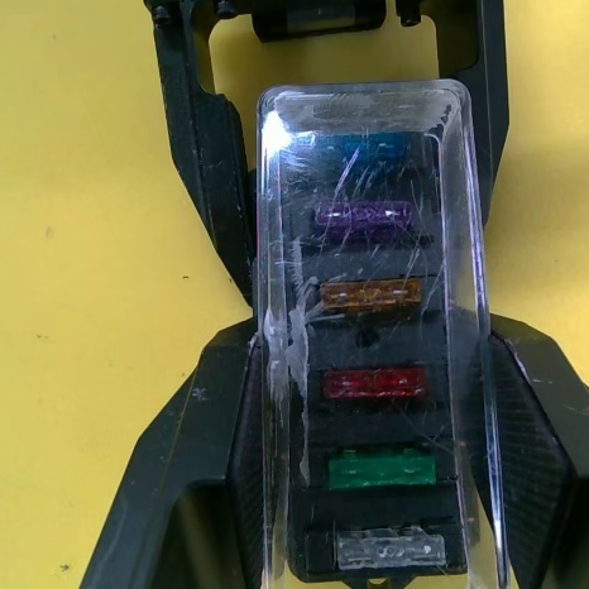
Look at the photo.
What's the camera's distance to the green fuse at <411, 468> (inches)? 3.2 in
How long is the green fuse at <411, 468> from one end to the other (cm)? 1.8 cm
